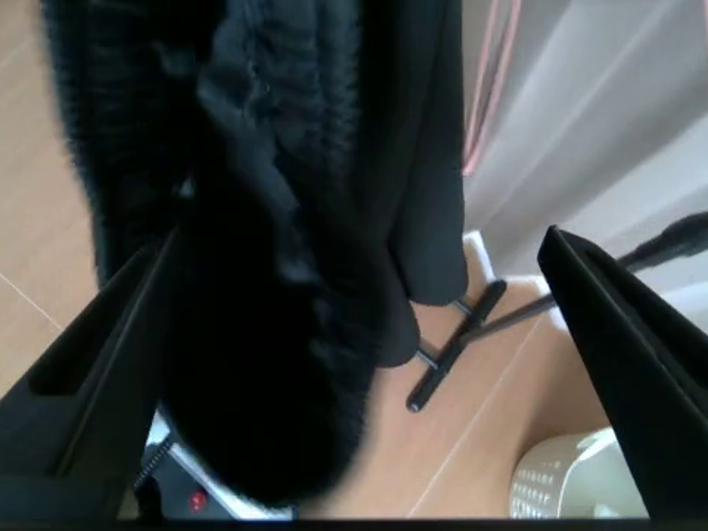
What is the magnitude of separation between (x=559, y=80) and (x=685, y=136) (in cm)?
17.6

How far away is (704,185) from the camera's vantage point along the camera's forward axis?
730 millimetres

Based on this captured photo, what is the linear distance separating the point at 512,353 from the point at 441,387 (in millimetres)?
206

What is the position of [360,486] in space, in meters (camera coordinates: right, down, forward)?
(0.016, 0.527, 1.140)

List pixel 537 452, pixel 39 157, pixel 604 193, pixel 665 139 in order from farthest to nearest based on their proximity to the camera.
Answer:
1. pixel 39 157
2. pixel 537 452
3. pixel 604 193
4. pixel 665 139

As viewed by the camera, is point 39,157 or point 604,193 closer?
point 604,193

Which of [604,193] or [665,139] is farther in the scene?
[604,193]

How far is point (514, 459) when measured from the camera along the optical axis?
1.169m

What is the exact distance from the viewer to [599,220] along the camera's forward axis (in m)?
0.888

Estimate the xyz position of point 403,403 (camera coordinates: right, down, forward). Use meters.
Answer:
(0.122, 0.343, 1.192)

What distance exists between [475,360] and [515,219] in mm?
379

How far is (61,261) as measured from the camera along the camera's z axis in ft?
4.046

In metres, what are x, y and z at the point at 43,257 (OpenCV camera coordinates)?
(-0.827, -0.021, 1.233)

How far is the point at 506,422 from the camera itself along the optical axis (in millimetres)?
1194

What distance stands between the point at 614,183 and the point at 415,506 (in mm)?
834

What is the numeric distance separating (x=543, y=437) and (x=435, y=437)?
0.266 metres

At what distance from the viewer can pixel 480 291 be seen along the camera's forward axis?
128.7 centimetres

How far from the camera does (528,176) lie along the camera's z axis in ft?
3.191

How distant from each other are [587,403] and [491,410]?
248 millimetres

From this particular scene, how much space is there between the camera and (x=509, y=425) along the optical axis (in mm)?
1192

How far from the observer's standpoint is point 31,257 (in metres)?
1.230

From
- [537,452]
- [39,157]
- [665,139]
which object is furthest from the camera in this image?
[39,157]
